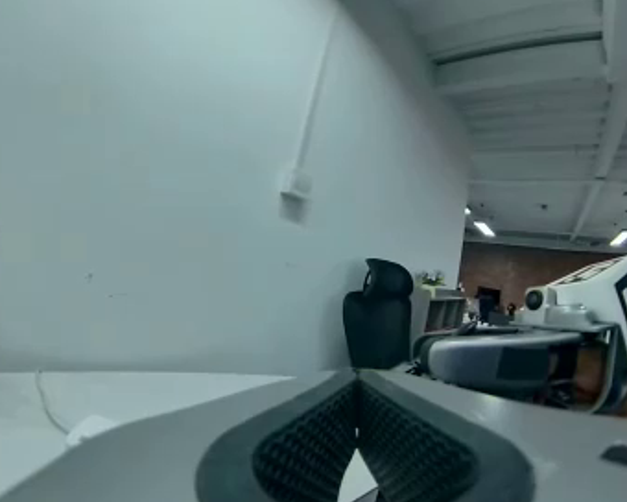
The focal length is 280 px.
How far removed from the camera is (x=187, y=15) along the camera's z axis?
1.943 feet

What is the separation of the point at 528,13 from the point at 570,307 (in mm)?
1813

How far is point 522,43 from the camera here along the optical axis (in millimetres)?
1130

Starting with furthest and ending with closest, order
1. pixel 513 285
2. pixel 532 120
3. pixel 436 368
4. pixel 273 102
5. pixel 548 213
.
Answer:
pixel 513 285 > pixel 548 213 > pixel 532 120 > pixel 273 102 > pixel 436 368

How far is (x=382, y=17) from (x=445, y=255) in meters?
1.698

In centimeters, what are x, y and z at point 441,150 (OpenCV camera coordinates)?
(91.9, -73.3, 179.3)

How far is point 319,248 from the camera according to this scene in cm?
105.3

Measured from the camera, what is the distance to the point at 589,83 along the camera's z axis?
1179 millimetres

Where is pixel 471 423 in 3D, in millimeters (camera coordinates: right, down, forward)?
(39, 46, 59)

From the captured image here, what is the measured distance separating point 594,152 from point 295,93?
9.951 ft

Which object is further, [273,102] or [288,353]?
[288,353]

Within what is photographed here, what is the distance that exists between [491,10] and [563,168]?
2.362 m

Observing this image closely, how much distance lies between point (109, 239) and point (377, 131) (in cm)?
114.1

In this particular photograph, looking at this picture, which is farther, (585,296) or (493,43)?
(493,43)

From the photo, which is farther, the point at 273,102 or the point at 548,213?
the point at 548,213

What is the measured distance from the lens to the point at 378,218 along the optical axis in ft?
4.303

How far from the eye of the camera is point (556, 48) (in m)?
1.023

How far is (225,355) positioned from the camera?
82.4 centimetres

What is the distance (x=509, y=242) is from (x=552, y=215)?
0.929 meters

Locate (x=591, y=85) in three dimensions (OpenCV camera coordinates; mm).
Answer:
(1937, -1174, 1184)

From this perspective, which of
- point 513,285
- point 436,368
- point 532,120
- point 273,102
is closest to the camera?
point 436,368

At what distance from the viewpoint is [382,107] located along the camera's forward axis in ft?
4.058

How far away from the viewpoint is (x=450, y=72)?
1549 millimetres
